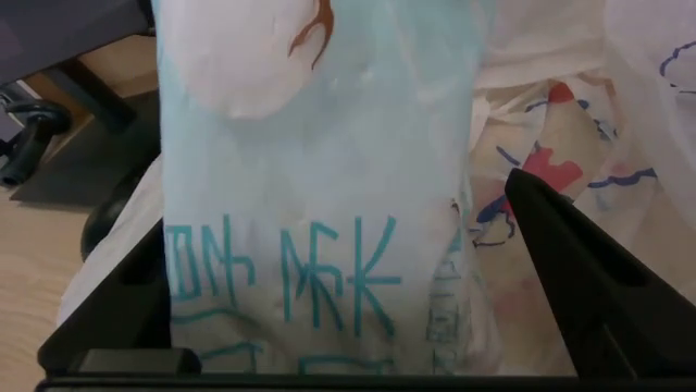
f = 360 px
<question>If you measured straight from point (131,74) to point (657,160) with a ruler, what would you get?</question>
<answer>58.2 centimetres.</answer>
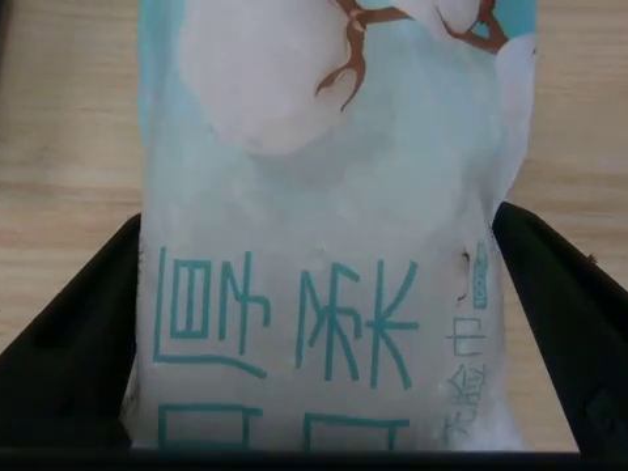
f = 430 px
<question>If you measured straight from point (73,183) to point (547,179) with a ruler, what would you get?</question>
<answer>17.9 centimetres.</answer>
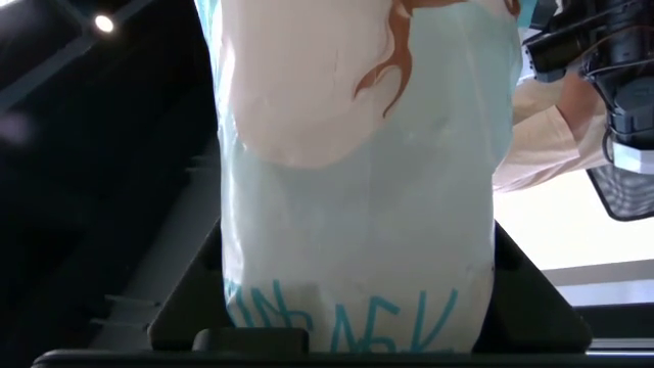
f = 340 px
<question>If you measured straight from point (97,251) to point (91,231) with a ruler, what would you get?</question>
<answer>19.9 centimetres.</answer>
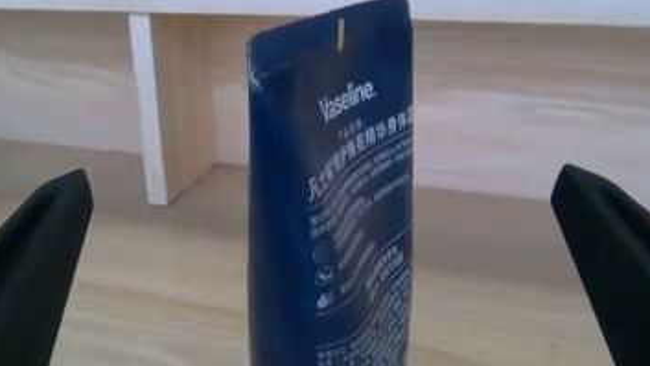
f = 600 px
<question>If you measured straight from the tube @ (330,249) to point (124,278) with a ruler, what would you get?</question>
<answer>30.4 centimetres.</answer>
